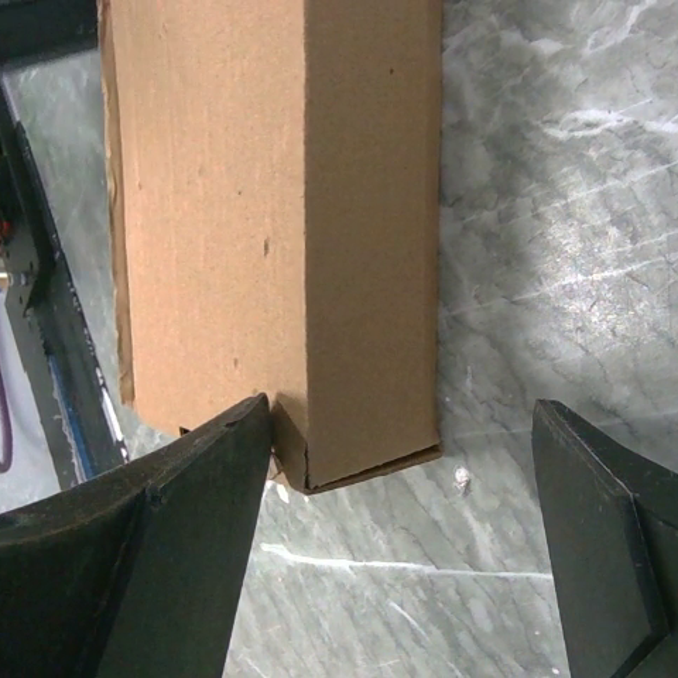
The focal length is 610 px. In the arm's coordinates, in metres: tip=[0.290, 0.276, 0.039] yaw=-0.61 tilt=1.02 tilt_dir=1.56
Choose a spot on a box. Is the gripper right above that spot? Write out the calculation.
Box: pixel (273, 98)
Going straight down, the gripper lands at: (478, 397)
Offset right in the image: about -0.018 m
Offset up in the image: about 0.073 m
Image right, in the arm's axes = (cos(yaw), sin(yaw)) = (cos(-0.61), sin(-0.61)) = (0.820, -0.573)
Image up, in the arm's axes = (-sin(yaw), cos(yaw)) = (0.573, 0.820)
Move = offset right * image right + offset up * image up = -0.018 * (0.820, -0.573) + 0.073 * (0.573, 0.820) = (0.027, 0.070) m
Target = tip + move = (0.290, 0.276) + (0.027, 0.070) = (0.317, 0.346) m
Length of the move = sqrt(0.027^2 + 0.070^2) = 0.075 m
Lined up (within 0.02 m)? 0.075 >= 0.02, so no
